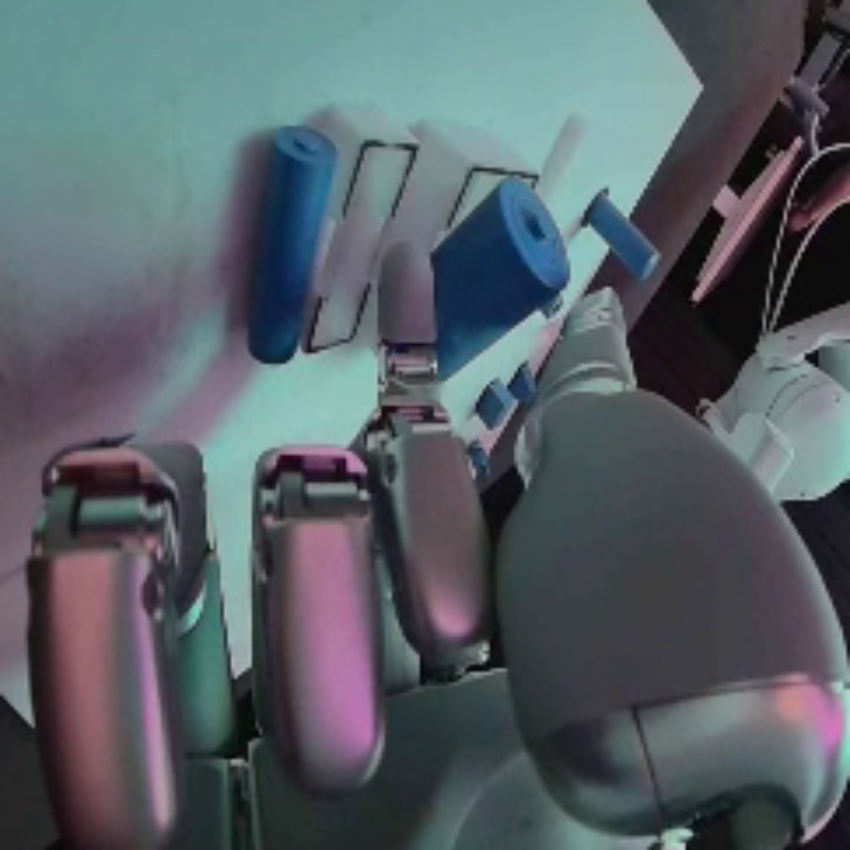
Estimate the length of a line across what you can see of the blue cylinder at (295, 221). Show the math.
Physical span ≈ 5.2 cm
Edge pixels: (279, 360), (306, 127)
Span in the image = √((306 - 279)² + (360 - 127)²) = 235 px
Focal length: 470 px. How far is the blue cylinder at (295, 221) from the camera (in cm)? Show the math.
Distance from the camera = focal length · physical span / span in the image = 470 · 5.2 / 235 = 10.4 cm
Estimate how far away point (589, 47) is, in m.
0.159
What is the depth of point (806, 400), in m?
0.298
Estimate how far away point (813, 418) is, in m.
0.294
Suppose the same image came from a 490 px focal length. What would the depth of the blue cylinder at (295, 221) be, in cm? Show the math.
Distance from the camera = focal length · physical span / span in the image = 490 · 5.2 / 235 = 10.8 cm
